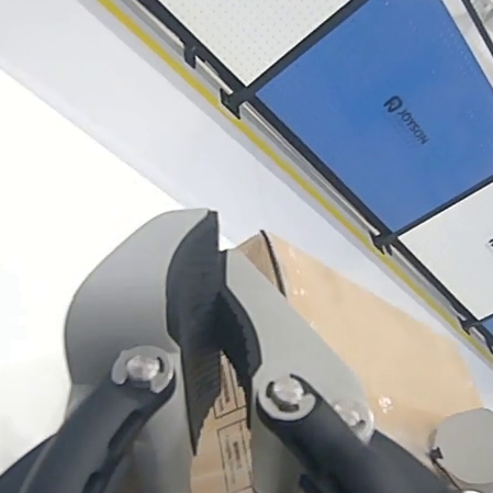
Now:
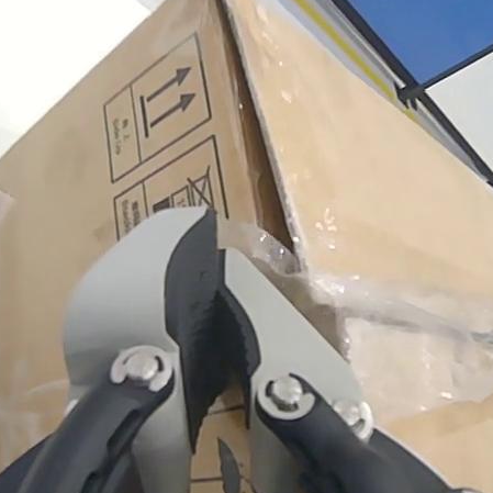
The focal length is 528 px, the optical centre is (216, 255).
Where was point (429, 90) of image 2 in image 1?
[402, 237]
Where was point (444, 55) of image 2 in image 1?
[412, 207]
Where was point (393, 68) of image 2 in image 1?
[368, 219]
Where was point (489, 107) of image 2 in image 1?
[457, 251]
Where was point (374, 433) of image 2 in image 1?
on the gripper
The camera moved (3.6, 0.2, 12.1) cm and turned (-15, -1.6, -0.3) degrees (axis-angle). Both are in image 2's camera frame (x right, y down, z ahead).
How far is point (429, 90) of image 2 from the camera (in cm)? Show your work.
Match in image 1: (402, 237)
Lens distortion: small
With the camera's turn undone = (402, 237) rotated by (15, 1.6, 0.3) degrees = (428, 94)
Shift in y = 94 - 90 = 4 px, too small to triangulate
Estimated depth ~ 311.3 cm
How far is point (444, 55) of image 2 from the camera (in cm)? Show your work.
Match in image 1: (412, 207)
Lens distortion: small
With the camera's turn undone = (412, 207) rotated by (15, 1.6, 0.3) degrees = (442, 61)
Shift in y = 61 - 55 = 6 px, too small to triangulate
Estimated depth ~ 289.3 cm
